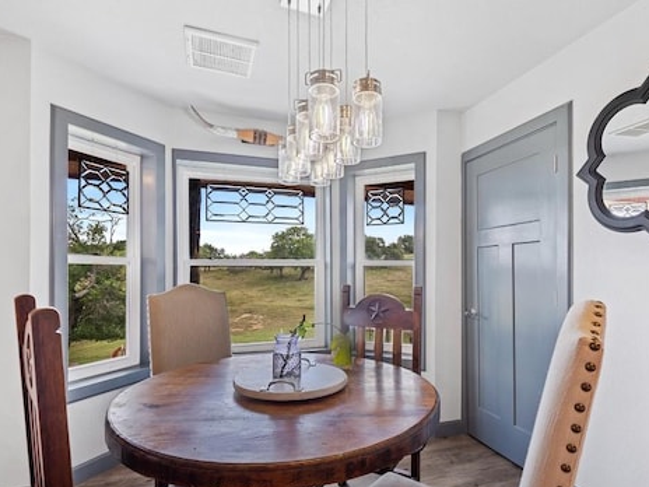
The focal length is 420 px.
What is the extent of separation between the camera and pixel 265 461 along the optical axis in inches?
37.6

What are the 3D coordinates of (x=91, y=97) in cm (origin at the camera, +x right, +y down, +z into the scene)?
(-139, -87, 263)

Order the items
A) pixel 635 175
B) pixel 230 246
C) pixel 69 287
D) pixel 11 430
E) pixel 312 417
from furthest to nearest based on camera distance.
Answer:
pixel 230 246 → pixel 69 287 → pixel 11 430 → pixel 635 175 → pixel 312 417

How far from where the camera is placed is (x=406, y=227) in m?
3.43

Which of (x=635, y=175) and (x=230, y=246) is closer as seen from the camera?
(x=635, y=175)

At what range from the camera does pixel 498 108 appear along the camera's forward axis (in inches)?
109

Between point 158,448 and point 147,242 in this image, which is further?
point 147,242

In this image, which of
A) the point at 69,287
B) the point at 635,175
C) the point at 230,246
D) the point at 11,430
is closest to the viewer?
the point at 635,175

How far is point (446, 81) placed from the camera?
267cm

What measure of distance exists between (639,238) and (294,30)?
1.89 m

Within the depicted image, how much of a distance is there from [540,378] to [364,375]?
130cm

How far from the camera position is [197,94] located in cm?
294

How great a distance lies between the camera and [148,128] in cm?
300

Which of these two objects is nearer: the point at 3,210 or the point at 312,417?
the point at 312,417

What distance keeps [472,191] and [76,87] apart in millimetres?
2599

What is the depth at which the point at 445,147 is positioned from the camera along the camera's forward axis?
3119mm

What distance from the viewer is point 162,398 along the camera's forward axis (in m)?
1.44

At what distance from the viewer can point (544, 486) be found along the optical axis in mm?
709

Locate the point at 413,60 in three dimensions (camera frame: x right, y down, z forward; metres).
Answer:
(0.51, -1.03, 2.42)

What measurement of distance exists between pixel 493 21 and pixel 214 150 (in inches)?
82.8

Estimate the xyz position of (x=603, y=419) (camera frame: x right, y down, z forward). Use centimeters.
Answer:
(136, 85, 193)

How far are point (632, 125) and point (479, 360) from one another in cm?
176

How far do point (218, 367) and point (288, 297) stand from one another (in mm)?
1646
